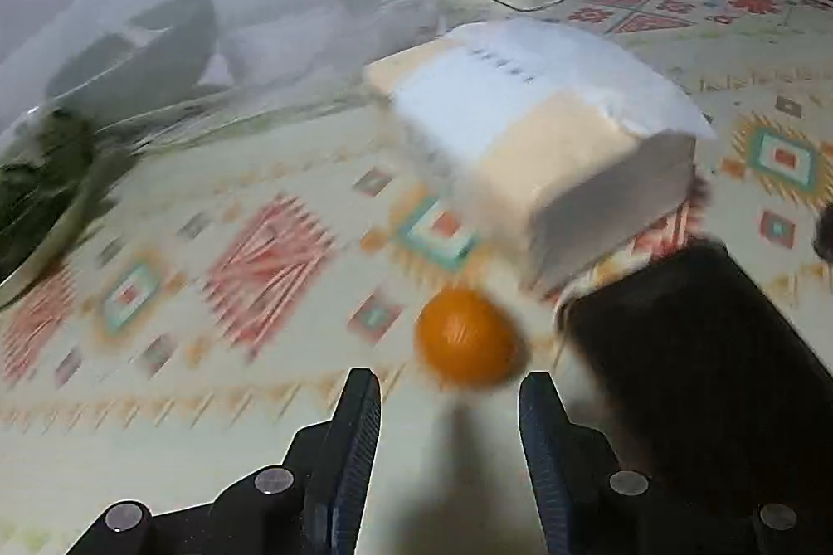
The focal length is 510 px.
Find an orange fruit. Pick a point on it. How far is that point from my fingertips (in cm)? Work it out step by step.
Where the fingertips would meet: pixel (449, 392), depth ≈ 12.9 cm
Orange fruit: pixel (464, 333), depth ≈ 15.5 cm
Ahead = object depth - fingertip depth = 15.5 - 12.9 = 2.6 cm
Right of the fingertips ≈ 0.5 cm
Down from the fingertips ≈ -1.2 cm
Distance = sqrt(ahead^2 + right^2 + down^2) = sqrt(2.6^2 + 0.5^2 + (-1.2)^2) = 2.9 cm
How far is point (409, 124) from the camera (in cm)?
21.5
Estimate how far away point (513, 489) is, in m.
0.15
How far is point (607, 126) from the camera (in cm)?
16.6
